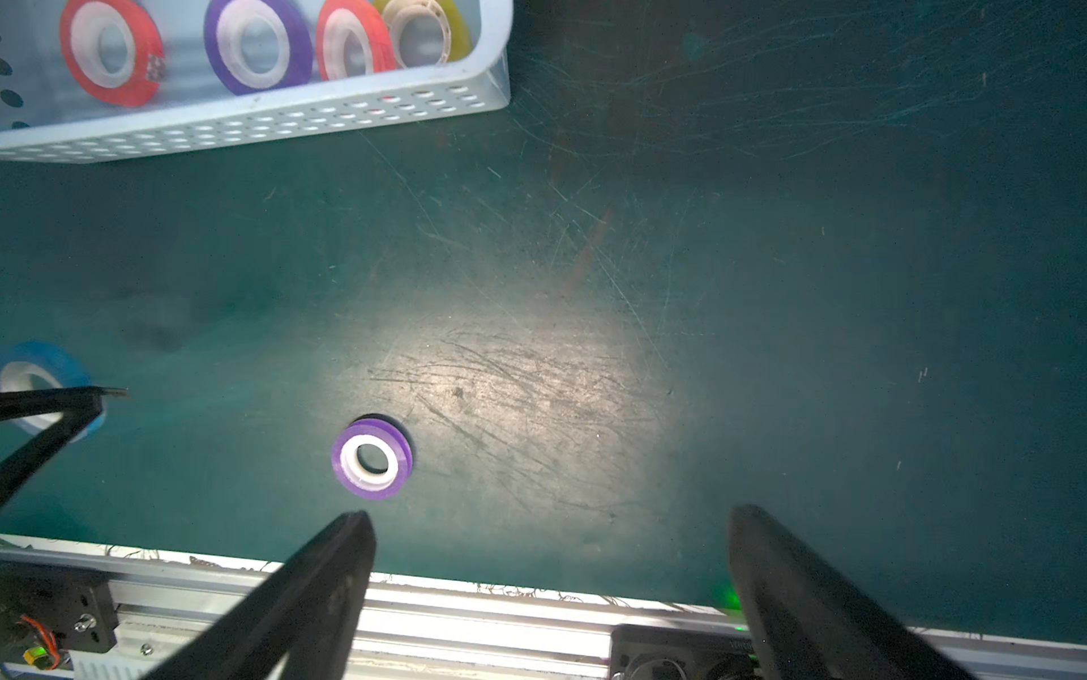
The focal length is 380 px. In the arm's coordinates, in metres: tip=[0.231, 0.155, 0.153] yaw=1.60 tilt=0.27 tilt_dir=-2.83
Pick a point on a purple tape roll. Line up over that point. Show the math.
Purple tape roll: at (228, 58)
Going straight down, the gripper lands at: (562, 363)
Offset right in the picture ≈ -0.186 m
Offset up in the picture ≈ 0.160 m
Picture right, in the arm's axes = (cos(yaw), sin(yaw)) = (cos(1.60), sin(1.60)) = (-0.029, 1.000)
Picture up, in the arm's axes = (-sin(yaw), cos(yaw)) = (-1.000, -0.029)
Move = offset right · picture right + offset up · picture up = -0.186 · (-0.029, 1.000) + 0.160 · (-1.000, -0.029) = (-0.155, -0.191) m
Goal = tip + move = (0.231, 0.155) + (-0.155, -0.191) = (0.076, -0.036) m
Distance to move = √((-0.155)² + (-0.191)²) = 0.246 m
Lined up already (within 0.02 m)? 0.246 ≥ 0.02, so no
